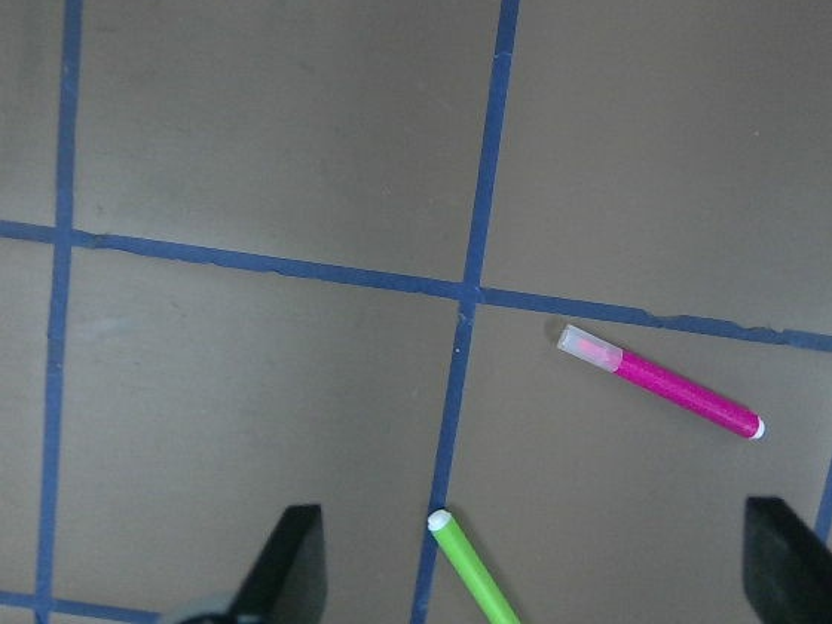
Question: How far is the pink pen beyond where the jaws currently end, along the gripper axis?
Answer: around 237 mm

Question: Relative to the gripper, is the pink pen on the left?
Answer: no

